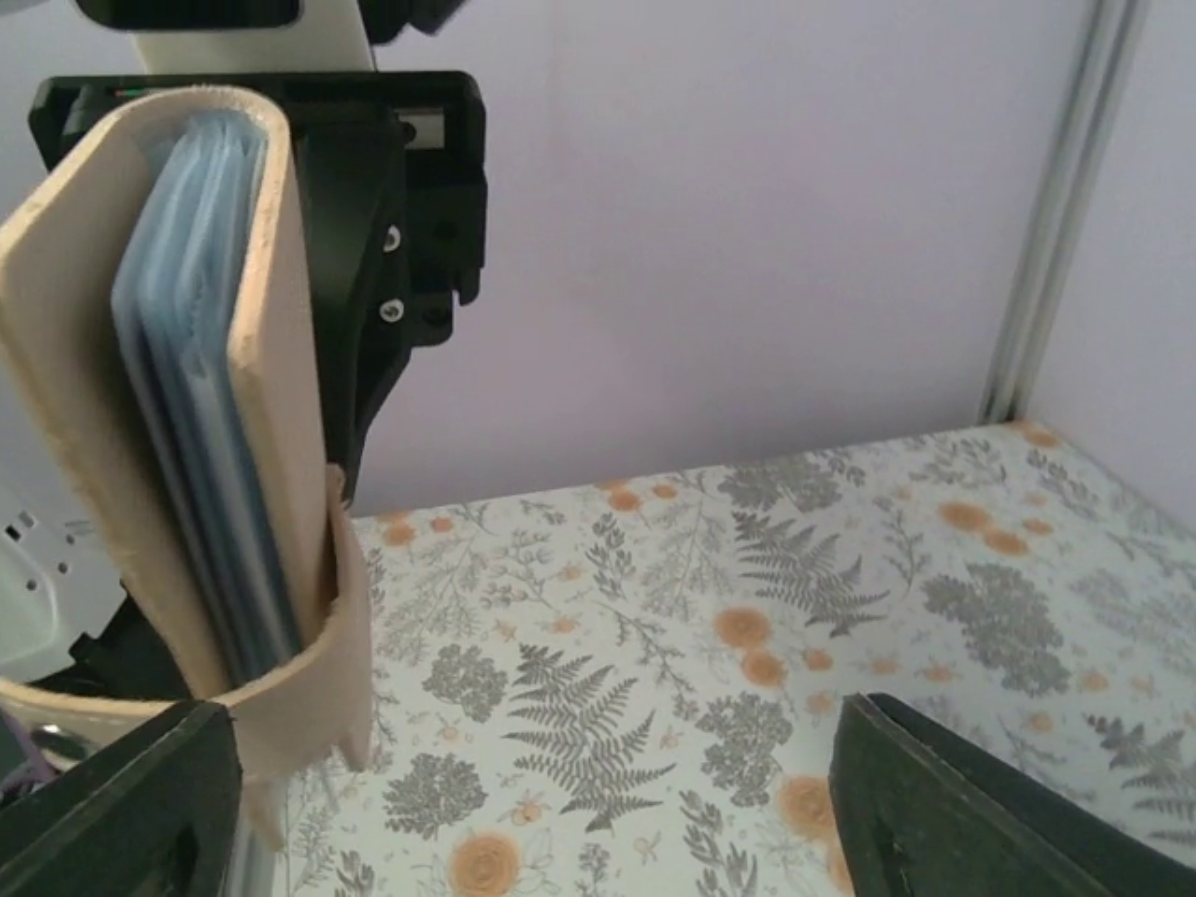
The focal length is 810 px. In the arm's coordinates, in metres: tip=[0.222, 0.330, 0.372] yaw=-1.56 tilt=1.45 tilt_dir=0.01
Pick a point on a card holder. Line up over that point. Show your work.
Card holder: at (42, 271)
Spot straight below the gripper: below the picture
Gap right in the picture ≈ -0.046 m
Gap up in the picture ≈ 0.011 m
Picture right, in the arm's axes = (cos(yaw), sin(yaw)) = (cos(-1.56), sin(-1.56)) = (0.011, -1.000)
Picture up, in the arm's axes = (-sin(yaw), cos(yaw)) = (1.000, 0.011)
Move = gap right * picture right + gap up * picture up = -0.046 * (0.011, -1.000) + 0.011 * (1.000, 0.011) = (0.010, 0.046) m
Goal = tip + move = (0.222, 0.330) + (0.010, 0.046) = (0.232, 0.376) m
Length of the move = sqrt(0.010^2 + 0.046^2) = 0.047 m
Lined up to begin with (within 0.02 m)? 0.047 >= 0.02, so no
